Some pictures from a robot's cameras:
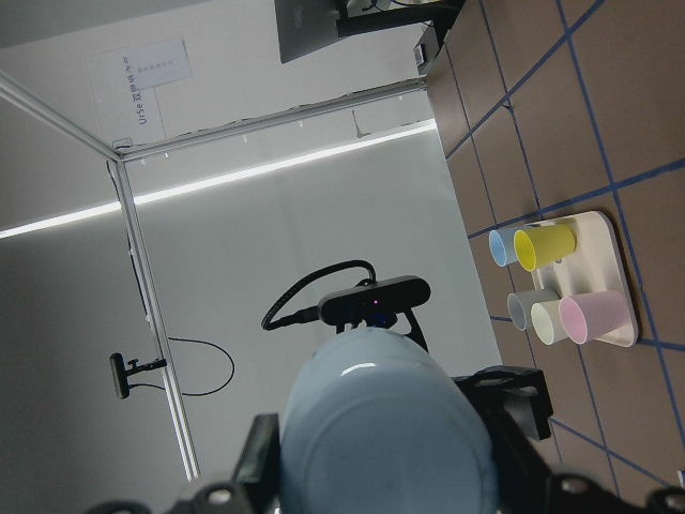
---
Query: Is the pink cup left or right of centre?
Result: Right
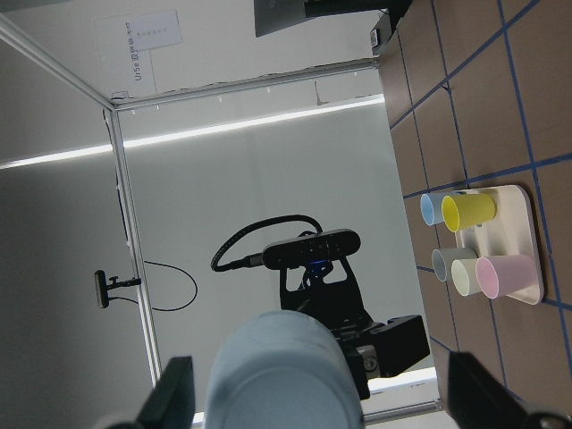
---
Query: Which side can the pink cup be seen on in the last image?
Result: Right
